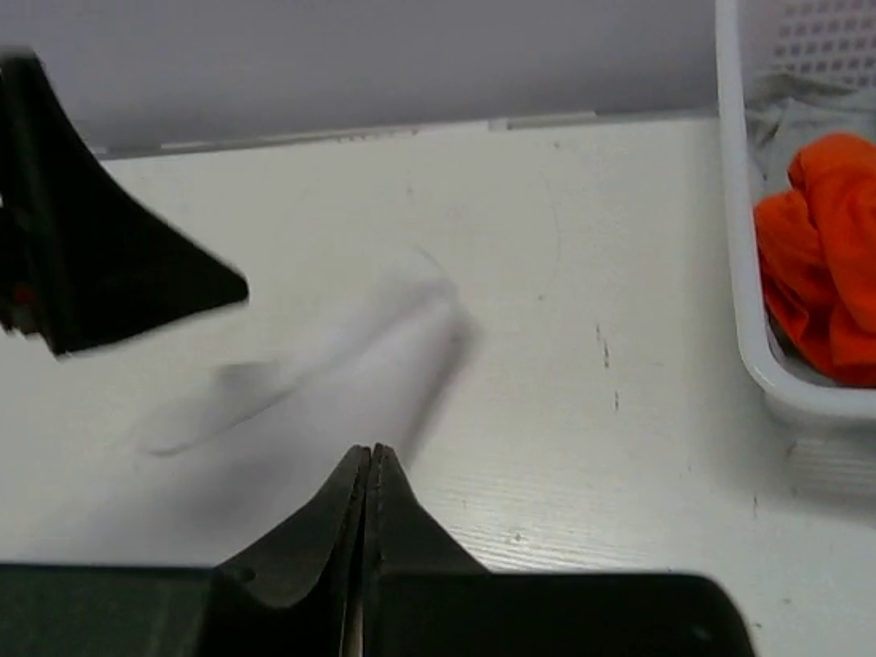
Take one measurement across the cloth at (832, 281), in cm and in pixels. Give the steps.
True span ≈ 14.0 cm
Edge pixels: (832, 136), (832, 376)
Span in pixels = 376 − 136 = 240 px
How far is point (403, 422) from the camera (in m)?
0.454
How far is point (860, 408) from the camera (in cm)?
28.5
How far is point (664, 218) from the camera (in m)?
0.477
